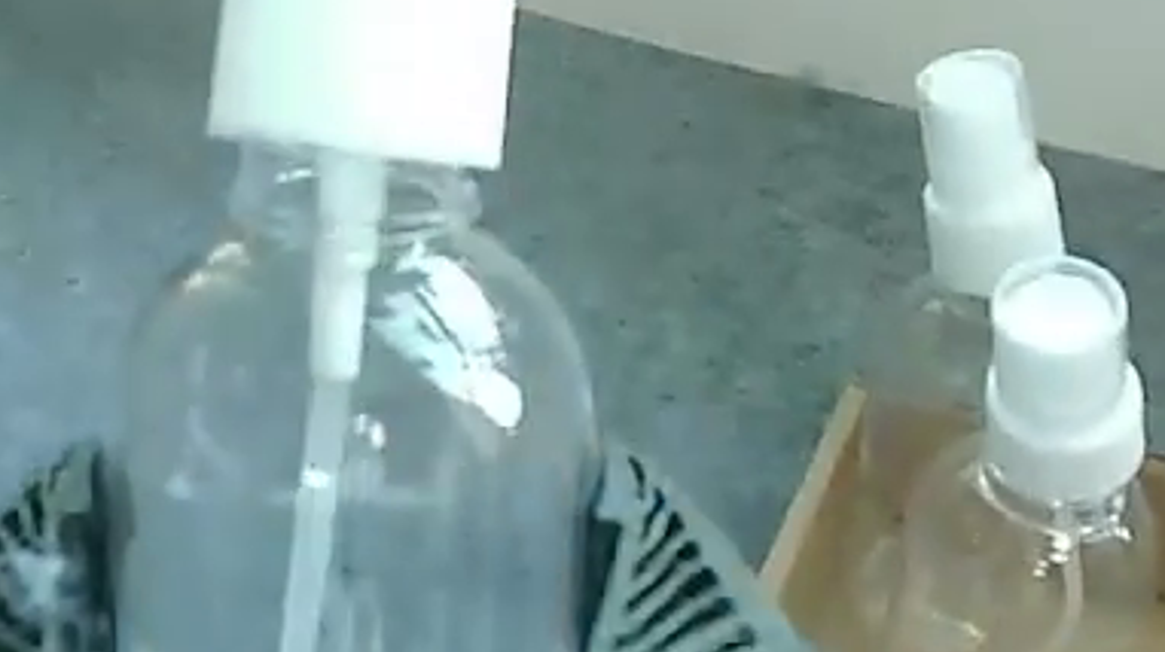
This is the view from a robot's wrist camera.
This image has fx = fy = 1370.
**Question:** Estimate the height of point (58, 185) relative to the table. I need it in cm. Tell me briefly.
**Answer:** Relative to the table, the height of point (58, 185) is 0.0 centimeters.

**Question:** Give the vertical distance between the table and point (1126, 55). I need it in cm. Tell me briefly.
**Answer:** Point (1126, 55) is 3.5 centimeters above the table.

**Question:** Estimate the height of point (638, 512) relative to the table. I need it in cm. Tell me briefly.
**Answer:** Point (638, 512) is 19.6 centimeters above the table.

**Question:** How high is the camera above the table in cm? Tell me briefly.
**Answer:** The lens's height over the table is 28.8 centimeters.

